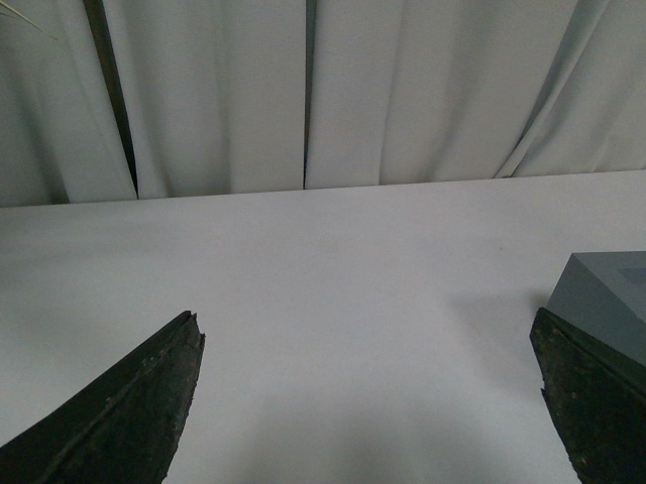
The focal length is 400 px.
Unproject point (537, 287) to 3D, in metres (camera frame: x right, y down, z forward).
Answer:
(0.216, 0.040, 0.402)

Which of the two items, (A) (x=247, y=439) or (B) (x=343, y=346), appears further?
(B) (x=343, y=346)

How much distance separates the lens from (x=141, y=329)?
349 millimetres

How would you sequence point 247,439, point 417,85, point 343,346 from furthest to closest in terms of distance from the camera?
point 417,85 > point 343,346 > point 247,439

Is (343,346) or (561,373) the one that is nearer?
(561,373)

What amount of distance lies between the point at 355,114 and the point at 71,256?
36.2 cm

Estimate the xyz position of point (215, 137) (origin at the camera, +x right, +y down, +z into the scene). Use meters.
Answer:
(-0.135, -0.139, 0.506)

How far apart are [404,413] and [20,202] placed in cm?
53.3

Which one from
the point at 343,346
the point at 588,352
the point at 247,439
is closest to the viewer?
the point at 588,352

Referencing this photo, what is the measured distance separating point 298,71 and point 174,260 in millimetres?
251

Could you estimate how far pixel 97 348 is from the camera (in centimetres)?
33.0

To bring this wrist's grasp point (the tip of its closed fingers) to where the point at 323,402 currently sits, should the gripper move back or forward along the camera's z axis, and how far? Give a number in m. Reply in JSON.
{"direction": "forward", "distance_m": 0.190}

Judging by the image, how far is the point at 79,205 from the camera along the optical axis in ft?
1.697

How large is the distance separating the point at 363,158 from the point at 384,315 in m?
0.249

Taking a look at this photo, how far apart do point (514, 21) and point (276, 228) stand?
359 millimetres

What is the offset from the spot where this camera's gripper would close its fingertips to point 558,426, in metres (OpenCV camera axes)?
(0.044, 0.019, -0.012)

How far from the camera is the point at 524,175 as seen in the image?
616 mm

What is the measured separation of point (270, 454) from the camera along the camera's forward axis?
260 millimetres

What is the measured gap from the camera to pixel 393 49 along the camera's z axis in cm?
44.3

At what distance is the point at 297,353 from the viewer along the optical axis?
12.98 inches

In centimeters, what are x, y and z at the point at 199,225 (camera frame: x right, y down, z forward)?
(-15.0, -2.7, 48.9)

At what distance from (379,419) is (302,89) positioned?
1.185 feet

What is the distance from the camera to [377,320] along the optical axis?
36.2 centimetres

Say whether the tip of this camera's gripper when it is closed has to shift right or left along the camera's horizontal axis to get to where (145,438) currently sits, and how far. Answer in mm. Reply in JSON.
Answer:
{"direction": "left", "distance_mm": 42}

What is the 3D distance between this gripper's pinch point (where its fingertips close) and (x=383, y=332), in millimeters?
258

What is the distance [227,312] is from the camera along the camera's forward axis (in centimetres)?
36.8

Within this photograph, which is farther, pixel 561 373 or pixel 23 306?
pixel 23 306
